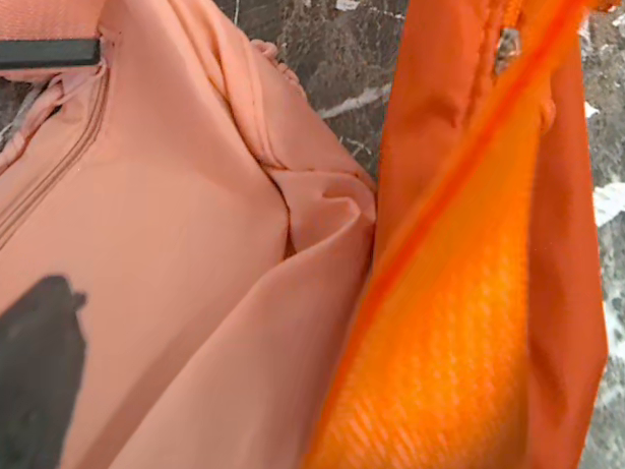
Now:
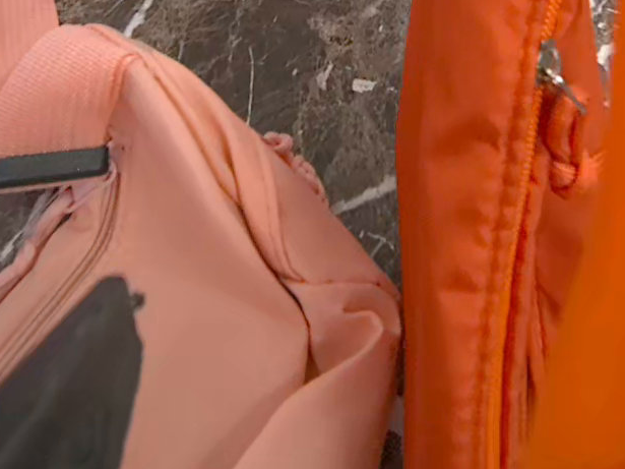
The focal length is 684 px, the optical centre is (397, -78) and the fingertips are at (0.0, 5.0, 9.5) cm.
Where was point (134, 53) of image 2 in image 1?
out of view
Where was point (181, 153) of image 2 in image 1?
[173, 45]
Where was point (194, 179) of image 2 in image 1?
[185, 70]
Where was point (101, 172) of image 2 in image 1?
[92, 63]
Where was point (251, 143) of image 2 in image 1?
[240, 45]
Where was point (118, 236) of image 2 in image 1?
[106, 128]
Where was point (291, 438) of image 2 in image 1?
[266, 308]
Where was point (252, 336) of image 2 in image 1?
[233, 219]
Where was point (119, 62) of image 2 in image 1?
out of view
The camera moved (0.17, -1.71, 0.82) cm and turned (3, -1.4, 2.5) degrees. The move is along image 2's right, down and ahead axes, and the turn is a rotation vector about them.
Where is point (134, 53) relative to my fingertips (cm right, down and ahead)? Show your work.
Match in image 1: out of view, so can't triangulate
Estimated depth ~ 22.7 cm
Right of the camera ~ -8.7 cm
Down from the camera ~ 4.1 cm
From the fingertips = (right, down, depth) - fingertips = (-8.7, 4.1, 22.7) - (0.0, 5.0, 9.5) = (-8.7, -0.9, 13.2) cm
If I closed now, would that point be between the fingertips? no
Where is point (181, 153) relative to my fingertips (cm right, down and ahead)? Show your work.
Match in image 1: (173, 45)
Lens distortion: small, but non-square pixels can throw off triangulation
Estimated depth ~ 22.6 cm
Right of the camera ~ -7.1 cm
Down from the camera ~ 7.1 cm
From the fingertips = (right, down, depth) - fingertips = (-7.1, 7.1, 22.6) - (0.0, 5.0, 9.5) = (-7.1, 2.1, 13.1) cm
If I closed now, would that point be between the fingertips? no
